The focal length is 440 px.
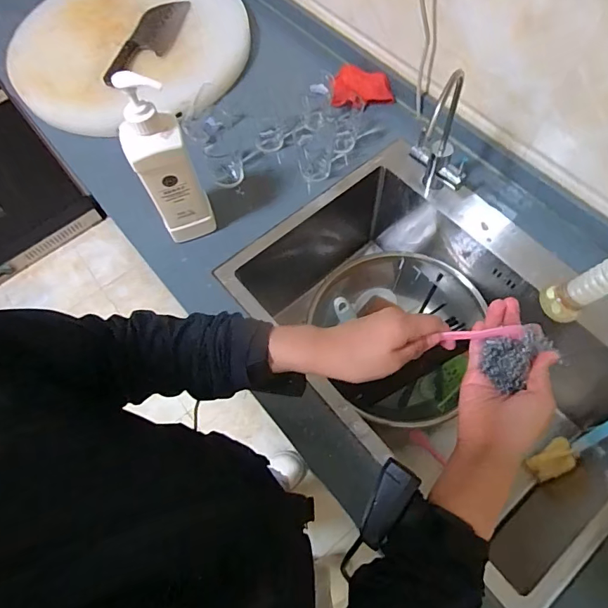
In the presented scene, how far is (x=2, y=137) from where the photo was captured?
4.726 ft

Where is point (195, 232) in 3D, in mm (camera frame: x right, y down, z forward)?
(-184, -122, 745)

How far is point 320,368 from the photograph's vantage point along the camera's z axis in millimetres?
384

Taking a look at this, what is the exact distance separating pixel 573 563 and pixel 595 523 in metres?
0.06

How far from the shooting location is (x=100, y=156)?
0.88 meters

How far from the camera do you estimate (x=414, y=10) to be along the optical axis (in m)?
0.73

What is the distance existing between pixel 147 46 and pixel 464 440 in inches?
37.75

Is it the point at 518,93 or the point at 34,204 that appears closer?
the point at 518,93

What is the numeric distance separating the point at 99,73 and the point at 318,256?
22.90 inches

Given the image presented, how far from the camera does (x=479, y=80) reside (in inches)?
28.71

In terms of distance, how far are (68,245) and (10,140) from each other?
40.6 centimetres

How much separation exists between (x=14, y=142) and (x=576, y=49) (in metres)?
1.60

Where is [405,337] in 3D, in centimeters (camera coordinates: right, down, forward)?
(8.8, 2.9, 37.6)

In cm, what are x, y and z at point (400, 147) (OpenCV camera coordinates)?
(18.7, -30.0, 83.9)

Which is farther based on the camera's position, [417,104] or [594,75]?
[417,104]

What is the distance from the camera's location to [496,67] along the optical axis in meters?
0.70

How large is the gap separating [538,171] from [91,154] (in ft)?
2.77

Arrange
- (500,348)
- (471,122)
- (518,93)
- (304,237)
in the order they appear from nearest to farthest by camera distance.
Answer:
(500,348)
(518,93)
(471,122)
(304,237)

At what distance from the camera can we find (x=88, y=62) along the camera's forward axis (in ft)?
2.87

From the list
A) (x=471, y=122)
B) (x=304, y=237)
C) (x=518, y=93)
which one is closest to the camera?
(x=518, y=93)

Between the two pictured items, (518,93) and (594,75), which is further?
(518,93)

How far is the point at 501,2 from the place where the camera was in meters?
0.63

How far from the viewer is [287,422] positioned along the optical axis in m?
0.64
